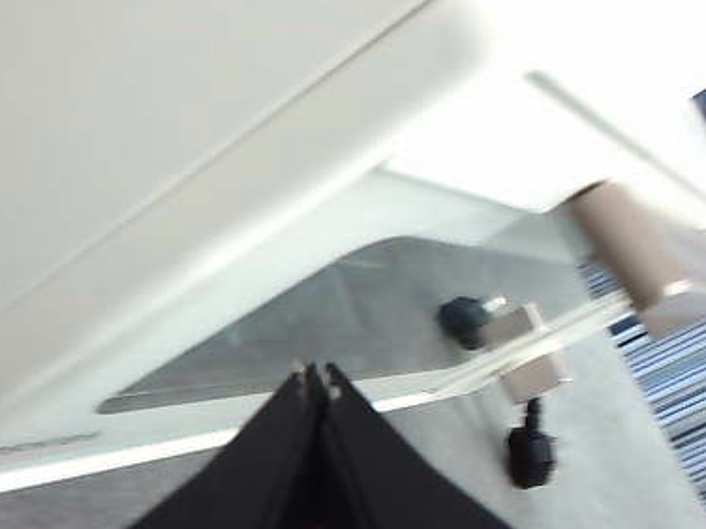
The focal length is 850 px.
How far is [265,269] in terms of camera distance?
0.148 meters

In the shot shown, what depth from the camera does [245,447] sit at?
10.2cm

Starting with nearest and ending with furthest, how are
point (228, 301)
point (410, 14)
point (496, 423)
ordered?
1. point (410, 14)
2. point (228, 301)
3. point (496, 423)

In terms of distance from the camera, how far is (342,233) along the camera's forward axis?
0.151 meters

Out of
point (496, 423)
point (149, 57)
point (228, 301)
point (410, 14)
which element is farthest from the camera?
point (496, 423)

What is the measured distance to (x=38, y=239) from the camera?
14.4 cm

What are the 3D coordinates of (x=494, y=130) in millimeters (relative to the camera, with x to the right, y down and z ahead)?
(21, -20, 126)

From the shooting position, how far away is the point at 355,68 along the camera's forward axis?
0.115 m

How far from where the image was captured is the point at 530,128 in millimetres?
132

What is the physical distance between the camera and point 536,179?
0.525 feet

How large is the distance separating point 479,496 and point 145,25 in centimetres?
43.3

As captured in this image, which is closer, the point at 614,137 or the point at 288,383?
the point at 288,383

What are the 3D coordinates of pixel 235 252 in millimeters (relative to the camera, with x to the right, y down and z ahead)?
(-18, -2, 128)

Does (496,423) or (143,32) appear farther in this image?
(496,423)

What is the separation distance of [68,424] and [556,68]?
0.441ft

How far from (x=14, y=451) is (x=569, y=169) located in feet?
0.444

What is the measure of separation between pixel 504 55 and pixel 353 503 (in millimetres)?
58

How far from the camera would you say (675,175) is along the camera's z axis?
20.5 cm

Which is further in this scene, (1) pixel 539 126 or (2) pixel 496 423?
(2) pixel 496 423

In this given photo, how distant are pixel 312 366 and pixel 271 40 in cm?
5.0

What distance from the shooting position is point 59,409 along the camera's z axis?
6.80 inches

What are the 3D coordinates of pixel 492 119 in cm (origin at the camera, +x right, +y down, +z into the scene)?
(2.0, -2.1, 12.2)

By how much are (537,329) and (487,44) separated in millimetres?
318
